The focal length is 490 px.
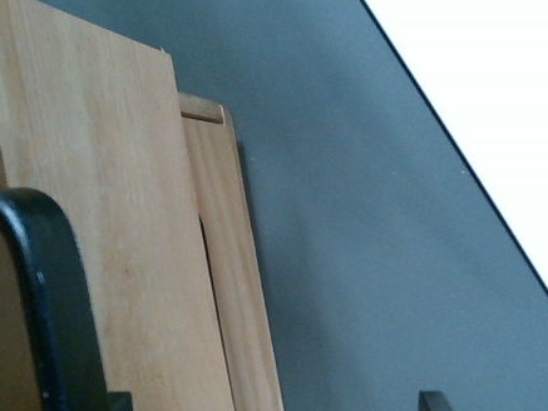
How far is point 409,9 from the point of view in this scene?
335 millimetres

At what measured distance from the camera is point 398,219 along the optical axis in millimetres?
348

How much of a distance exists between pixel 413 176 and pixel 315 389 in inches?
7.42

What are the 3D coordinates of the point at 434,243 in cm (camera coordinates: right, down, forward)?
(11.4, 2.7, 33.7)

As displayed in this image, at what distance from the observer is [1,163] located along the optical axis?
152mm

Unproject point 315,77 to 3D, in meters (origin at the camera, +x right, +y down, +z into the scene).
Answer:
(0.032, -0.097, 0.370)

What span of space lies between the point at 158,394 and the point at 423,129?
247 millimetres

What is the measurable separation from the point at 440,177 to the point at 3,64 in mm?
266

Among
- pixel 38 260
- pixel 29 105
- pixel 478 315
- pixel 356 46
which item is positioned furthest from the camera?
pixel 356 46

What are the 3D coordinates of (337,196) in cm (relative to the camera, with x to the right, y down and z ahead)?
(4.9, -0.7, 36.8)

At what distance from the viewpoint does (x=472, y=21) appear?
317mm

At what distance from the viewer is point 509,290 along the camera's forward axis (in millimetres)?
315

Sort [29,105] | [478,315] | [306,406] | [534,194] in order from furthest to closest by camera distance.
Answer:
1. [306,406]
2. [478,315]
3. [534,194]
4. [29,105]

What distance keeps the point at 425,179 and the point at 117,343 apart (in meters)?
0.24

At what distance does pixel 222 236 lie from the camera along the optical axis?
1.152 ft

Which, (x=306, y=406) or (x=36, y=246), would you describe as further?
(x=306, y=406)

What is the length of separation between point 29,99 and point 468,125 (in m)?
0.26

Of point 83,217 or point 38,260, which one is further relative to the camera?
point 83,217

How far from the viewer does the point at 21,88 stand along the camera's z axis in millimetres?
171

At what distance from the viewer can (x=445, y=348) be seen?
1.104 ft

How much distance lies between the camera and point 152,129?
0.23 m

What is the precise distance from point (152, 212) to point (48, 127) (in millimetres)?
55

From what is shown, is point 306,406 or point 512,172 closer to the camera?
point 512,172
